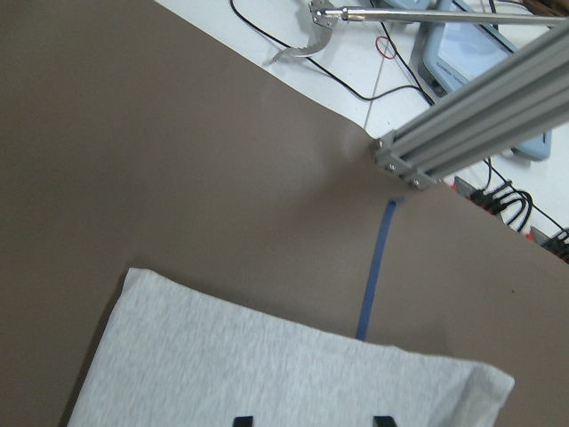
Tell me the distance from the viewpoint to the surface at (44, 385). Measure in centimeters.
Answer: 23.7
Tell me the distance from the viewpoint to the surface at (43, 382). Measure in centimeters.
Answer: 23.7
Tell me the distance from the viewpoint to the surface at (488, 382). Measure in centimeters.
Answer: 35.7
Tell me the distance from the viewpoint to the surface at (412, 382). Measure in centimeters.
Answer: 35.7
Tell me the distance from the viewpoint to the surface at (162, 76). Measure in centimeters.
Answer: 33.2
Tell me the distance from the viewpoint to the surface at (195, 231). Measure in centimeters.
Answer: 30.6
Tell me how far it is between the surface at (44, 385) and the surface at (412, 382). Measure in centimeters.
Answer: 28.0
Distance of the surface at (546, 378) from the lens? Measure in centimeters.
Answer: 44.6
